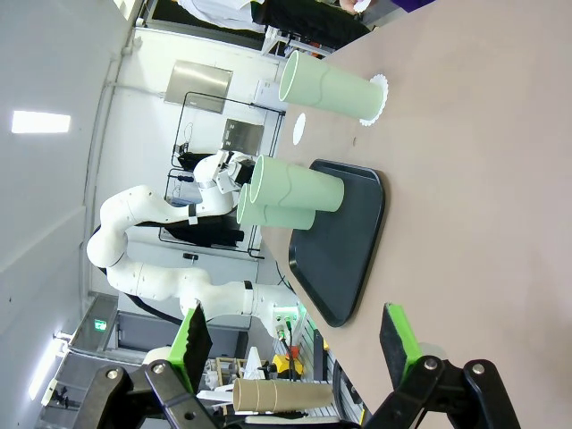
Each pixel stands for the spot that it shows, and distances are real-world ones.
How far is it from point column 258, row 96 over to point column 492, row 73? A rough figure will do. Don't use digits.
Thirteen feet
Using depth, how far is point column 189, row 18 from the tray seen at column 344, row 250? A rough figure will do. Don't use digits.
Fifteen feet
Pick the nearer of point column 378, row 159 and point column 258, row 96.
Point column 378, row 159
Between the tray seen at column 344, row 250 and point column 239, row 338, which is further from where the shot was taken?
Point column 239, row 338
